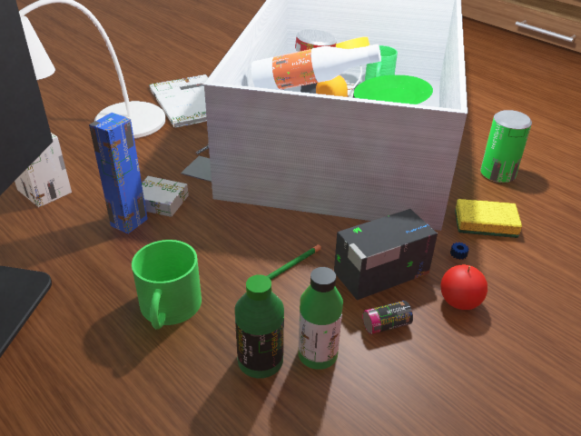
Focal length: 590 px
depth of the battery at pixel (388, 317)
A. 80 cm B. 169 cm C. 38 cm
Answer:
A. 80 cm
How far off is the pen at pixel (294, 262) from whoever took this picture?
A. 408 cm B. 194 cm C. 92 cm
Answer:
C. 92 cm
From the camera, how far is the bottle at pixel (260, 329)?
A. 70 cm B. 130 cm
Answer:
A. 70 cm
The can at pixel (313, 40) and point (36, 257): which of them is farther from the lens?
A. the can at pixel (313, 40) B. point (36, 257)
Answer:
A. the can at pixel (313, 40)
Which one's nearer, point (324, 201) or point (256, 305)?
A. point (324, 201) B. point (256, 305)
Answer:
B. point (256, 305)
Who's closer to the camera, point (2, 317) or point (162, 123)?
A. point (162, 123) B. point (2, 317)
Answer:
B. point (2, 317)
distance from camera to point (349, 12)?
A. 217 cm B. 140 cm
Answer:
B. 140 cm
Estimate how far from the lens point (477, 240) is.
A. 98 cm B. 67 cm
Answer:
A. 98 cm
